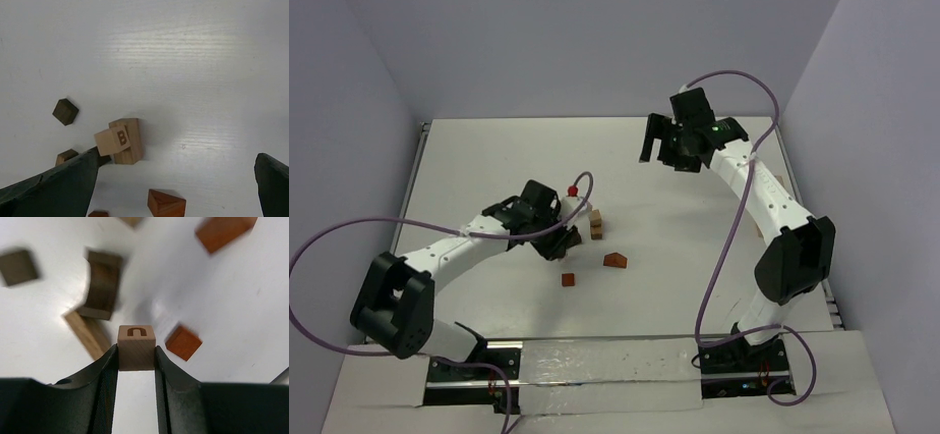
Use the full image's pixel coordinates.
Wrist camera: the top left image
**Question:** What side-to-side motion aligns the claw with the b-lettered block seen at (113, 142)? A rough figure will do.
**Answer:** Estimate: 8cm to the left.

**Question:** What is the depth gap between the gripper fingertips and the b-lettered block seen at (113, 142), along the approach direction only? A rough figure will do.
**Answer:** 12cm along the approach axis.

